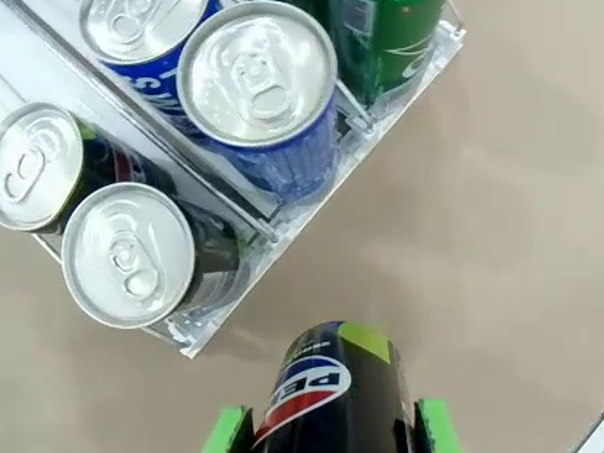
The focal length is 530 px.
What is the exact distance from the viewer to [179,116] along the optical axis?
0.233 metres

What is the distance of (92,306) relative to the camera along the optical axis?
7.22 inches

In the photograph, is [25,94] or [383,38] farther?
[25,94]

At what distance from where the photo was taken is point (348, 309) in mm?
298

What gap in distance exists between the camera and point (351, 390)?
0.450 feet

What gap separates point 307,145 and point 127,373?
201mm

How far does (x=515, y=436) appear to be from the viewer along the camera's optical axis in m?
0.284

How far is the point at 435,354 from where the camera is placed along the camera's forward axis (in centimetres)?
29.2

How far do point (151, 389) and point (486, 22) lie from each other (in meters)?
0.312

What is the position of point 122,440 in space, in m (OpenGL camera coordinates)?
(-0.116, -0.133, -0.301)

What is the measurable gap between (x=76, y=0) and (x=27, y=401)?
0.905 ft

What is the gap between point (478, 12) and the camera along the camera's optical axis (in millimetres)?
308

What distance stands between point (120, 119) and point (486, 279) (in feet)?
0.799

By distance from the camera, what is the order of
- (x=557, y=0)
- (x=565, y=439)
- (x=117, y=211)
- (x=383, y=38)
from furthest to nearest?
(x=557, y=0) > (x=565, y=439) > (x=383, y=38) > (x=117, y=211)

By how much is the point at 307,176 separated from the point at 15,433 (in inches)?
10.65

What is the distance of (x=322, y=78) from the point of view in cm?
16.8

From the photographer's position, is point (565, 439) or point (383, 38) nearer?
point (383, 38)

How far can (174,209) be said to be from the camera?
181mm

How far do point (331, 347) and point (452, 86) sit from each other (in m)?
0.204

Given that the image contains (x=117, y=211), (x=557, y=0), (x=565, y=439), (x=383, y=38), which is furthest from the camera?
(x=557, y=0)

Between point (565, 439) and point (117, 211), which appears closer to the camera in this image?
point (117, 211)

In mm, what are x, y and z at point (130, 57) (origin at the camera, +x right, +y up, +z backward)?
(-60, 60, -172)

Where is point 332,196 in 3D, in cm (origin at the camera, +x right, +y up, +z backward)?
(1.8, 1.7, -30.4)
